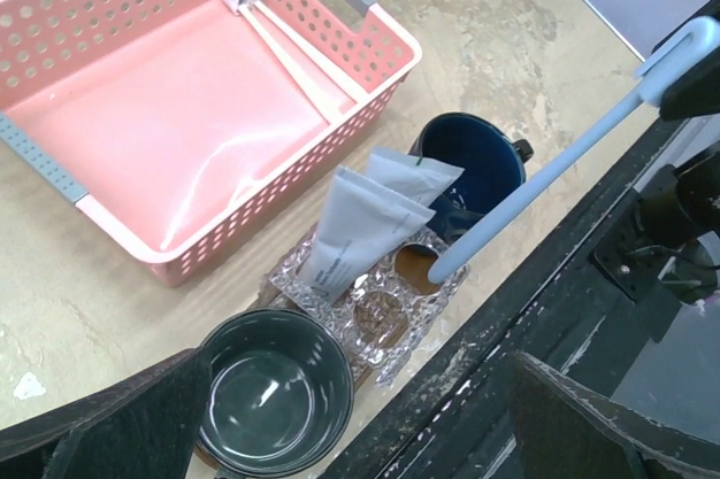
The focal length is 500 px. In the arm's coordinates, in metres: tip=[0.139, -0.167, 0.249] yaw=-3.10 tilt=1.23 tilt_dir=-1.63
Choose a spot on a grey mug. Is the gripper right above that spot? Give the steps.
Grey mug: at (273, 395)
Going straight down, the gripper lands at: (277, 423)
Gap right in the image: about -0.004 m
Gap up in the image: about 0.018 m
Image right, in the arm's axes = (cos(yaw), sin(yaw)) = (cos(-3.10), sin(-3.10)) = (-0.999, -0.042)
Image up, in the arm's axes = (-sin(yaw), cos(yaw)) = (0.042, -0.999)
Move = gap right * image right + gap up * image up = -0.004 * (-0.999, -0.042) + 0.018 * (0.042, -0.999) = (0.005, -0.018) m
Target = tip + move = (0.139, -0.167) + (0.005, -0.018) = (0.144, -0.185) m
Length of the move = sqrt(0.005^2 + (-0.018)^2) = 0.019 m
Lined up (within 0.02 m)? 0.019 < 0.02, so yes
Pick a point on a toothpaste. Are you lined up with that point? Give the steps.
Toothpaste: at (353, 224)
Going straight down, the gripper lands at: (277, 423)
Gap right in the image: about 0.014 m
Gap up in the image: about 0.083 m
Image right, in the arm's axes = (cos(yaw), sin(yaw)) = (cos(-3.10), sin(-3.10)) = (-0.999, -0.042)
Image up, in the arm's axes = (-sin(yaw), cos(yaw)) = (0.042, -0.999)
Move = gap right * image right + gap up * image up = 0.014 * (-0.999, -0.042) + 0.083 * (0.042, -0.999) = (-0.010, -0.084) m
Target = tip + move = (0.139, -0.167) + (-0.010, -0.084) = (0.129, -0.251) m
Length of the move = sqrt((-0.010)^2 + (-0.084)^2) = 0.085 m
Lined up (within 0.02 m)? 0.085 >= 0.02, so no
